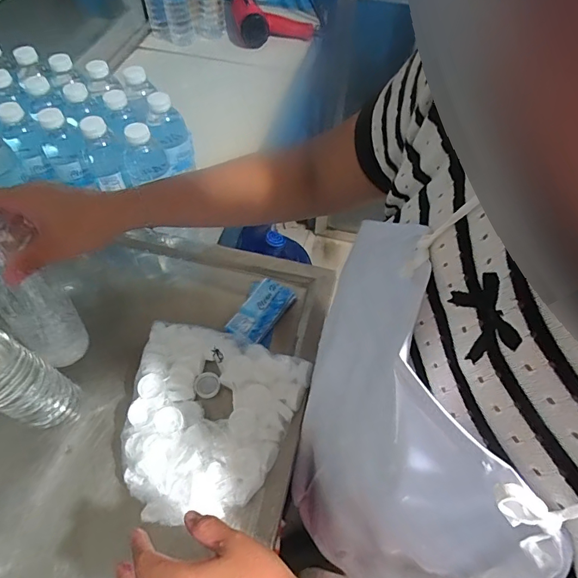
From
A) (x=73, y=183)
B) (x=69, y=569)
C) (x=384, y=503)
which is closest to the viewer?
(x=384, y=503)

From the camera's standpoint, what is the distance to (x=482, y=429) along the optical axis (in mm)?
207

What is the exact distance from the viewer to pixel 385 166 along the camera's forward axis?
0.34 metres

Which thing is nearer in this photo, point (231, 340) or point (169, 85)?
point (231, 340)

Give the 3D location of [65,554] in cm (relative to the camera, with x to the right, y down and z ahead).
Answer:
(-23.2, 27.6, 41.1)

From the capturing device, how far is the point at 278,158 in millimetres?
431

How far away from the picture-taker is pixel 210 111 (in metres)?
1.09

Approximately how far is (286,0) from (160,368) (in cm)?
105.4

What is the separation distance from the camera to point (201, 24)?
1010 millimetres

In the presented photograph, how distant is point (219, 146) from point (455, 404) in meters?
1.12

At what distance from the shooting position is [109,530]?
1.399 ft

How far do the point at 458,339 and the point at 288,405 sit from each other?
0.29 metres

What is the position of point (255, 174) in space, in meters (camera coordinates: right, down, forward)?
(-0.035, -0.120, 0.426)

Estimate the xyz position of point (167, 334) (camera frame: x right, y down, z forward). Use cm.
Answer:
(-15.5, 5.9, 51.3)

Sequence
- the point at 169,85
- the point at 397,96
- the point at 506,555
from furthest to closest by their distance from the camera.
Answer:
the point at 169,85, the point at 397,96, the point at 506,555

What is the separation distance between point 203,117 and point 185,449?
929mm

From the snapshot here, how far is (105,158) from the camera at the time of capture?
0.57 metres

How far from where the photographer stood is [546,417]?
0.18 metres

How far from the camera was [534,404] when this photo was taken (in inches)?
7.34

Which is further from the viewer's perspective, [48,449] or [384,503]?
[48,449]

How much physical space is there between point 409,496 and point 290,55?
1101 mm

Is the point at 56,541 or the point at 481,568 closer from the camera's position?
the point at 481,568

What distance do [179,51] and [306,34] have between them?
32.4cm
